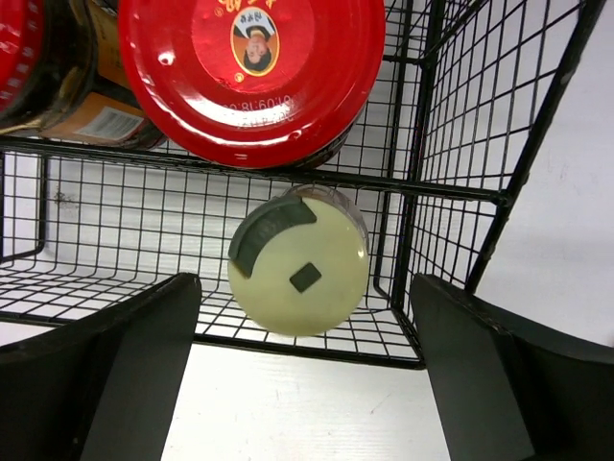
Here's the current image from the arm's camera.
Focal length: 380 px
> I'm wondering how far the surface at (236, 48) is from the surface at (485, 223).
Around 22.4 cm, point to point.
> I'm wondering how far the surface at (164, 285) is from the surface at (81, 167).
Around 18.8 cm, point to point.
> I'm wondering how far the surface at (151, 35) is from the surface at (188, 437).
Around 28.9 cm, point to point.
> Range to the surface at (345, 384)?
Maybe 27.7 cm.
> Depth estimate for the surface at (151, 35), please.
It's roughly 9.0 cm from the lens.
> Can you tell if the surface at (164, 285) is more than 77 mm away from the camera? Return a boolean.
True
